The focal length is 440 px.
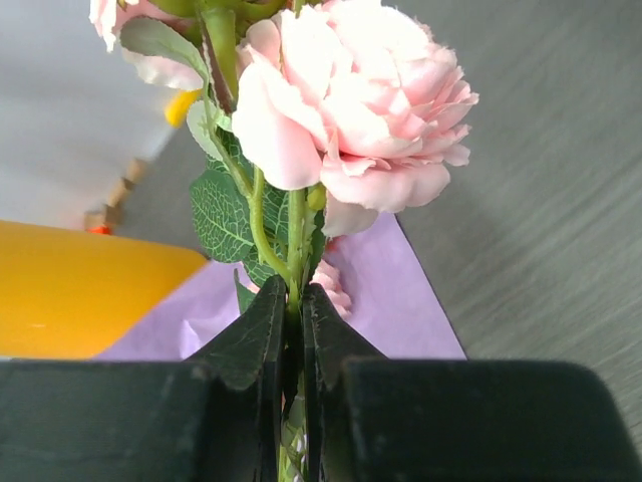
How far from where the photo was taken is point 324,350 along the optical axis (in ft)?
0.285

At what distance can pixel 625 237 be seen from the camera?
0.235m

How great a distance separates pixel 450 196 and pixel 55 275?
29.4 centimetres

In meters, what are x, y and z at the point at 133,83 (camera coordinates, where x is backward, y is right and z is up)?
(-0.535, -0.236, 0.198)

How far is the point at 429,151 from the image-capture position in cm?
10.3

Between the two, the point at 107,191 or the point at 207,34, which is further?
the point at 107,191

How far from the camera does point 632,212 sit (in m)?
0.236

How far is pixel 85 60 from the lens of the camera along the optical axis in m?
0.492

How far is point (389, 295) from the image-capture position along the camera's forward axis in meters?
0.315

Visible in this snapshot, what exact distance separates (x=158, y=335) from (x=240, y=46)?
1.066 ft

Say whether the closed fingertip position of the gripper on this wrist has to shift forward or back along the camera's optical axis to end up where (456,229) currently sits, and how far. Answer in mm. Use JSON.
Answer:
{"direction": "forward", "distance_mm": 146}

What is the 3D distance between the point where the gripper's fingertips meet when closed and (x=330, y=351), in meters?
0.064

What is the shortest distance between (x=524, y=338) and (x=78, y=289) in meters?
0.313

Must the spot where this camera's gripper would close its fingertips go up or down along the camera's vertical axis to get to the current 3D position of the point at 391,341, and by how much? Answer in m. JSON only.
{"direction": "down", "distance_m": 0.053}

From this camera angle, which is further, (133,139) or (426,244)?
(133,139)

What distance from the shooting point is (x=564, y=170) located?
26.2 centimetres

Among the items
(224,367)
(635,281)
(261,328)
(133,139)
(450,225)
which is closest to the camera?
(224,367)

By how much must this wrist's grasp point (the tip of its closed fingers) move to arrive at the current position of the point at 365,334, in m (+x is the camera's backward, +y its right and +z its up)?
(-0.171, 0.042, -0.052)

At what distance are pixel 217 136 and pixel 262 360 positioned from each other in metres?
0.070

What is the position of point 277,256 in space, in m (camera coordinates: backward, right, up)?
(-0.126, -0.013, -0.005)

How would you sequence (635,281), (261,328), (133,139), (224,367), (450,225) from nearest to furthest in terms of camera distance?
(224,367) → (261,328) → (635,281) → (450,225) → (133,139)

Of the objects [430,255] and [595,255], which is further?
[430,255]

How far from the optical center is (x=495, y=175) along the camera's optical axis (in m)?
0.287

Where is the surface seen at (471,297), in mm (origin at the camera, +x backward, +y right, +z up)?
(-279, 96, -36)

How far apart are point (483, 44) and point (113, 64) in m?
0.418

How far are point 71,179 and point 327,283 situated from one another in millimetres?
469

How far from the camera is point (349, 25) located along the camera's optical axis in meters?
0.098
